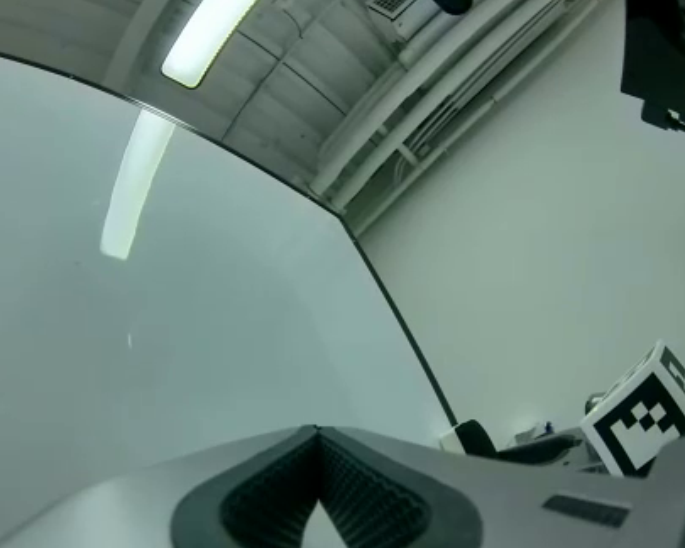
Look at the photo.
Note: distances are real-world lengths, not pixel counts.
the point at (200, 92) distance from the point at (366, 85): 0.9 meters
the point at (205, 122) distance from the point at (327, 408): 1.6 meters
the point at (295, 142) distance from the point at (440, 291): 1.2 meters
